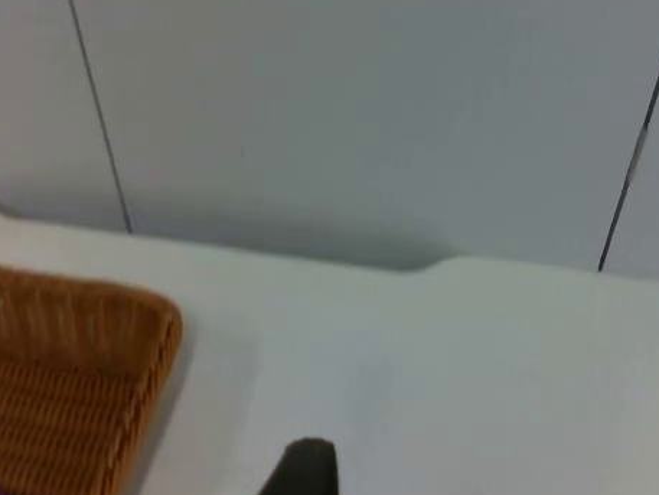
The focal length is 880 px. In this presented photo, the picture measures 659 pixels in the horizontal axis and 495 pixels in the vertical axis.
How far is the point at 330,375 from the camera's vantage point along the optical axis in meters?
0.647

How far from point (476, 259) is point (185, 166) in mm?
250

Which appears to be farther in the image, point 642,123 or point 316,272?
point 316,272

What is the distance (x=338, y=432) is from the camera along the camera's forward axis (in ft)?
2.010

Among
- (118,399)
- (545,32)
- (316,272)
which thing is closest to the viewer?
(545,32)

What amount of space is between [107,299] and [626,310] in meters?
0.394

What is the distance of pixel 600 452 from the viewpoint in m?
0.596

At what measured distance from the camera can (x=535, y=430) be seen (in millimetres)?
610

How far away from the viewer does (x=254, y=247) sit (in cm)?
77.5

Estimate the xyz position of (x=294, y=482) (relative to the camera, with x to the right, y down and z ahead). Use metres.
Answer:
(-0.004, 0.027, 0.100)

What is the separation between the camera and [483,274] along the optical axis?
715mm

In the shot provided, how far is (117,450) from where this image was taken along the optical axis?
53.6cm

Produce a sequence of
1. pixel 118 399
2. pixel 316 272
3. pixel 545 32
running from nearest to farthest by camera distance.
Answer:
pixel 545 32
pixel 118 399
pixel 316 272

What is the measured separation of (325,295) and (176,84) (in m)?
0.197

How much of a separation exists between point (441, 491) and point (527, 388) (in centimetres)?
10.7

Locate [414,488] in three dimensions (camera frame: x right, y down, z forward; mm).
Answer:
(57, 160, 581)

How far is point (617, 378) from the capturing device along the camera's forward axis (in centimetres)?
63.9

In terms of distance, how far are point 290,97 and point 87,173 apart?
8.16 inches

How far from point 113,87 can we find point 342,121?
0.173 metres

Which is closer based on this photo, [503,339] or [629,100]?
[629,100]

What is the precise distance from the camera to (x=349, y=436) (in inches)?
24.00

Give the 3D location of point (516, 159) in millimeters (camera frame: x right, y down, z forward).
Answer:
(138, -65, 641)

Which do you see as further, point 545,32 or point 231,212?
point 231,212
